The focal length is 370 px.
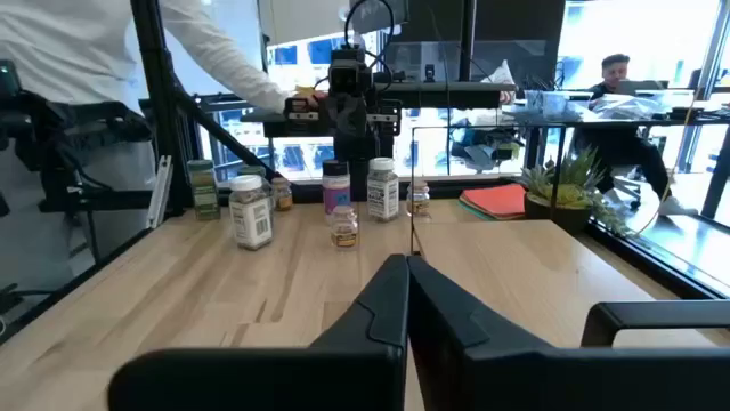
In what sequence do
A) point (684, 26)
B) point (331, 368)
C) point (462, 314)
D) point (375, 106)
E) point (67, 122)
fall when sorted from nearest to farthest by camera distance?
point (331, 368) → point (462, 314) → point (375, 106) → point (67, 122) → point (684, 26)

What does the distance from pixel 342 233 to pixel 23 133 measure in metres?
0.61

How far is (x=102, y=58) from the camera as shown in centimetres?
73.4

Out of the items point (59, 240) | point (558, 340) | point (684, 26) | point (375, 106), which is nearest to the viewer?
point (558, 340)

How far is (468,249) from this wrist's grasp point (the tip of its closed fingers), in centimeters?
35.5

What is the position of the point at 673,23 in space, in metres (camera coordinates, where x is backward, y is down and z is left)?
(-2.244, -1.128, -1.847)

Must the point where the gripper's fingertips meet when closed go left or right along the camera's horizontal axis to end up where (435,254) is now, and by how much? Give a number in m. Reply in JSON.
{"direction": "right", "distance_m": 0.065}

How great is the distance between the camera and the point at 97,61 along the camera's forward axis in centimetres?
72.8

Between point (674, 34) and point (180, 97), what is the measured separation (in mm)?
2859

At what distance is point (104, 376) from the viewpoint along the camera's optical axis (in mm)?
324

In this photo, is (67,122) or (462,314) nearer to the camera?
(462,314)

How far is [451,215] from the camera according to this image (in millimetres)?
685

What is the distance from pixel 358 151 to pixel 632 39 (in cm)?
250.9

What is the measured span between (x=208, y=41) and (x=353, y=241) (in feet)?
1.56

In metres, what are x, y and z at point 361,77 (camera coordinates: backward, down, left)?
(-0.563, -0.199, 0.017)

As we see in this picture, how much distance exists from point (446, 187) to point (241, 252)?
448 millimetres

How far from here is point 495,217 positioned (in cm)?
63.6

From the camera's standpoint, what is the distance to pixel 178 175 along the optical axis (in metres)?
0.72

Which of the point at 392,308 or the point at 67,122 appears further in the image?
the point at 67,122

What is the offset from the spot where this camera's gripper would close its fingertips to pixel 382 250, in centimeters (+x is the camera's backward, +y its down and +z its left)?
(-44.0, 4.6, -0.5)

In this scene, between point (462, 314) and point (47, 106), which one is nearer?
point (462, 314)

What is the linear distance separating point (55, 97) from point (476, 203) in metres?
0.81

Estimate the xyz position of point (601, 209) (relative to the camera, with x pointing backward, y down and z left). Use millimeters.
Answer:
(-556, 3, -348)

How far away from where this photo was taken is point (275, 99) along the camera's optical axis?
0.66 m

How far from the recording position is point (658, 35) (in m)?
2.28

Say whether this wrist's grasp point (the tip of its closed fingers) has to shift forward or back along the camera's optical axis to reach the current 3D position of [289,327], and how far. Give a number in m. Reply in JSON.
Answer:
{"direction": "forward", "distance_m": 0.274}

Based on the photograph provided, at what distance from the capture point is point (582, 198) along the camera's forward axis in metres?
0.55
